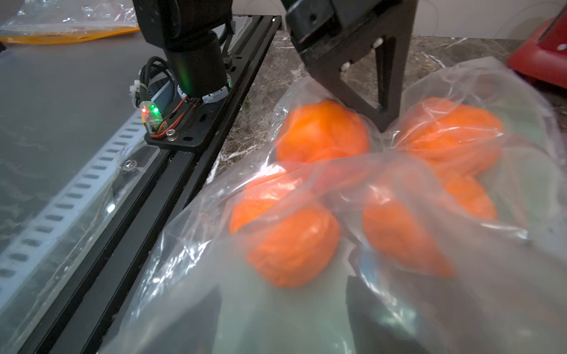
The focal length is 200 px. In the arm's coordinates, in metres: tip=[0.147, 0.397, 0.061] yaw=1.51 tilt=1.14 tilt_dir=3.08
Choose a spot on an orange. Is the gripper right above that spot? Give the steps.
Orange: at (323, 132)
Spot straight below the gripper: (284, 305)
Offset right in the image: about 0.028 m
Offset up in the image: about 0.088 m
Image right, in the arm's axes = (cos(yaw), sin(yaw)) = (cos(1.51), sin(1.51)) = (0.061, 0.998)
Image up, in the arm's axes = (-sin(yaw), cos(yaw)) = (-0.998, 0.061)
Move = offset right * image right + offset up * image up = 0.028 * (0.061, 0.998) + 0.088 * (-0.998, 0.061) = (-0.086, 0.033) m
Goal = tip + move = (0.147, 0.397) + (-0.086, 0.033) = (0.061, 0.430) m
Distance to move = sqrt((-0.086)^2 + 0.033^2) = 0.092 m
Lined up (within 0.02 m)? 0.092 >= 0.02, so no
